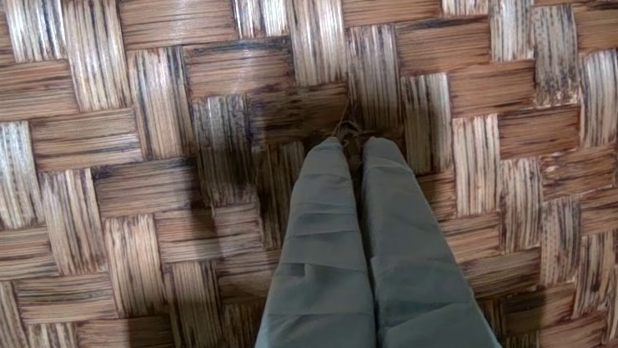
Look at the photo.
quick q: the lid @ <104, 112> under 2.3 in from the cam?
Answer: Nope.
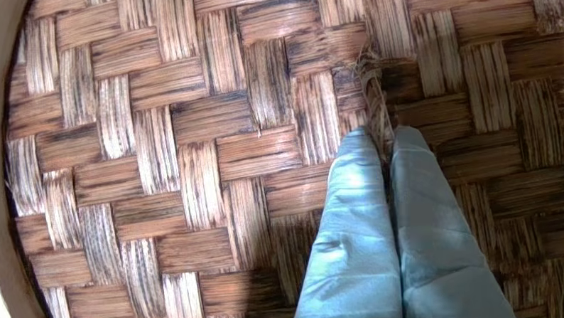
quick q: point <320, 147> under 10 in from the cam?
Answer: Yep.
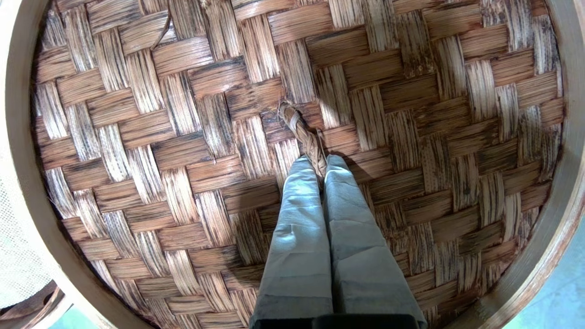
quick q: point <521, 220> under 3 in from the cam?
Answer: Nope.
